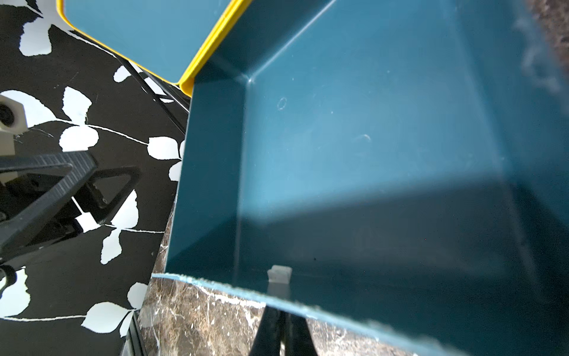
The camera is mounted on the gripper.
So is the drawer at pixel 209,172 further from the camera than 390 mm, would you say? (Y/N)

N

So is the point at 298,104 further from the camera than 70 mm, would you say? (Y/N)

Y

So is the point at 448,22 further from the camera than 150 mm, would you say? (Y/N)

N

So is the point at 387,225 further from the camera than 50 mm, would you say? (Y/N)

Y

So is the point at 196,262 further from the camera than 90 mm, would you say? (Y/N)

Y

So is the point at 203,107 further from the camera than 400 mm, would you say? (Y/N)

N

